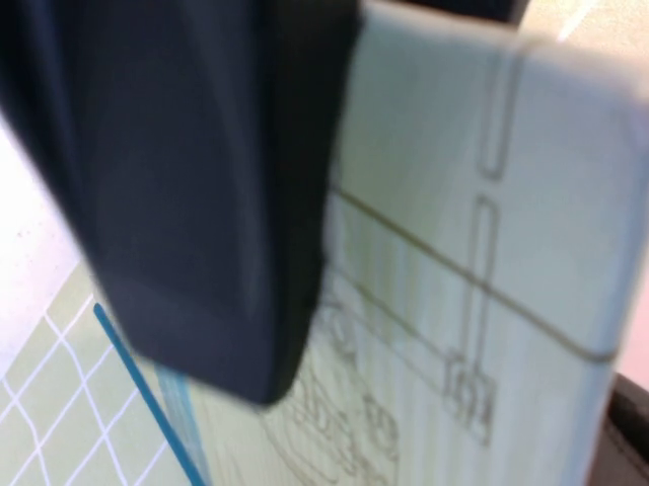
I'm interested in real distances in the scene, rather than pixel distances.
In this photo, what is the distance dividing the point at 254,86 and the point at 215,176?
0.015 metres

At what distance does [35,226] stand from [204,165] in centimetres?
34.5

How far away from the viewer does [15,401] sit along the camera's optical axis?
1.332ft

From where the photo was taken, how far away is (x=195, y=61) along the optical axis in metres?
0.069

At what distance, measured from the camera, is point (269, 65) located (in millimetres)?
65

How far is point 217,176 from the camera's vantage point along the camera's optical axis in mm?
78

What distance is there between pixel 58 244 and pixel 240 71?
1.208ft

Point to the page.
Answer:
(456, 254)

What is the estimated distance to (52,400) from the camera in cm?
38.0

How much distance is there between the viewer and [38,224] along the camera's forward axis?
15.07 inches

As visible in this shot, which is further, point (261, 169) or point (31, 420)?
point (31, 420)

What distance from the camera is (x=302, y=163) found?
0.074 meters

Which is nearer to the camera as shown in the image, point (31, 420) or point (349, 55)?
point (349, 55)

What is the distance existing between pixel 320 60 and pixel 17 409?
40.7cm

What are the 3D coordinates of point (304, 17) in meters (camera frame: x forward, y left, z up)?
(0.064, 0.002, 0.024)

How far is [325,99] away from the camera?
2.72 inches

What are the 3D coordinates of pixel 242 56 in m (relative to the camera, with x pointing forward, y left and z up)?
(0.065, 0.008, 0.021)
